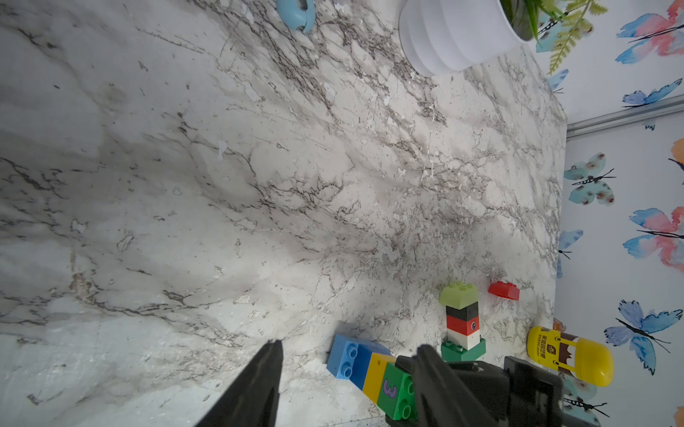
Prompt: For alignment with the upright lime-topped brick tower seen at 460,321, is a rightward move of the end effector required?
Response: Yes.

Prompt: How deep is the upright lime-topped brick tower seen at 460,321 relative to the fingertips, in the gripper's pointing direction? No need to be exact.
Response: Around 18 cm.

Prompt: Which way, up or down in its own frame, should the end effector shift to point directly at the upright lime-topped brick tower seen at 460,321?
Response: Down.

